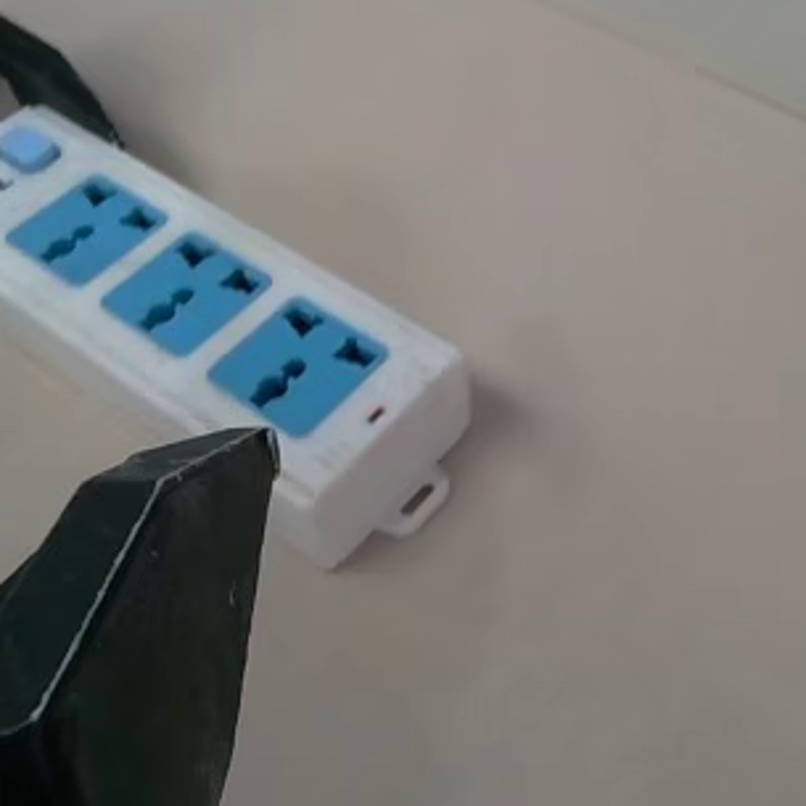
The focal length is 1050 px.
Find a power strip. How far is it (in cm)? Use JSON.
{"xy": [117, 273], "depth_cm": 26.7}
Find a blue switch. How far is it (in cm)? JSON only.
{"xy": [25, 149], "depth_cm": 29.3}
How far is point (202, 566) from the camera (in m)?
0.083
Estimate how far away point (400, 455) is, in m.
0.246
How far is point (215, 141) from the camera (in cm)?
35.3
